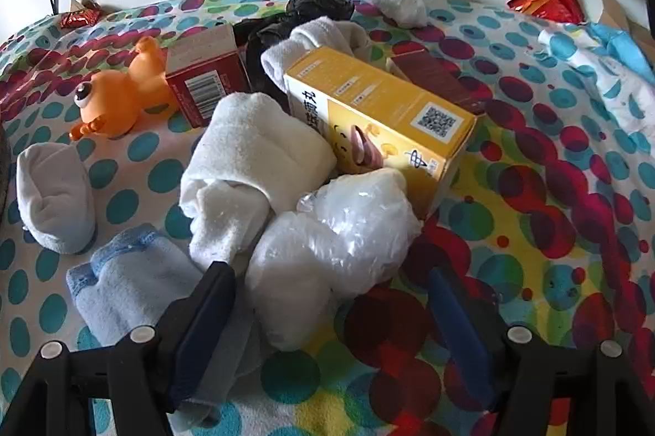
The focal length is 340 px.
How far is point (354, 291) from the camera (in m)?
0.116
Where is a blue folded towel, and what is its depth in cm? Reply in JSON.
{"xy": [131, 290], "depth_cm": 10.9}
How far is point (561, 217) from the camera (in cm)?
15.6
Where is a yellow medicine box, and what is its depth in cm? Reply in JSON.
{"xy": [391, 119], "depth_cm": 13.4}
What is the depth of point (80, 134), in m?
0.174
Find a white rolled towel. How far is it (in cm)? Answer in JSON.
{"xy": [248, 173], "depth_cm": 12.7}
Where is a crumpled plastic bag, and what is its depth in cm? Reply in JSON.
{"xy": [337, 235], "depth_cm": 11.5}
